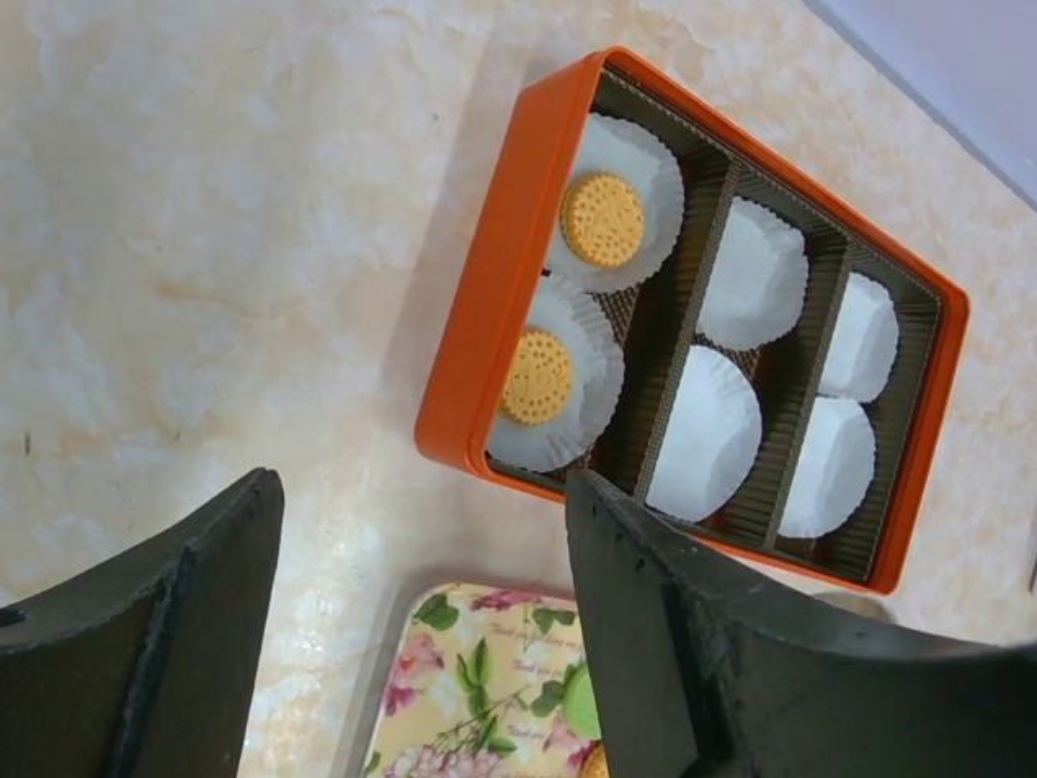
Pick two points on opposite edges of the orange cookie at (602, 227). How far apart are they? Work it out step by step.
Actual span ≈ 4.8 cm
Edges: (602, 174), (602, 267)
Span in pixels = 267 − 174 = 93 px
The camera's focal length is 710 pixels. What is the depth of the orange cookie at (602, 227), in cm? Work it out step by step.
Distance = focal length × actual span ÷ span in pixels = 710 × 4.8 ÷ 93 = 36.6 cm
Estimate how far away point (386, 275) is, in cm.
33.3
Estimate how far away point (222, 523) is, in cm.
10.9
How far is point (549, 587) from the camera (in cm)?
38.7
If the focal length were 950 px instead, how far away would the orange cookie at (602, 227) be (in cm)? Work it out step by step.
Distance = focal length × actual span ÷ span in pixels = 950 × 4.8 ÷ 93 = 49.0 cm
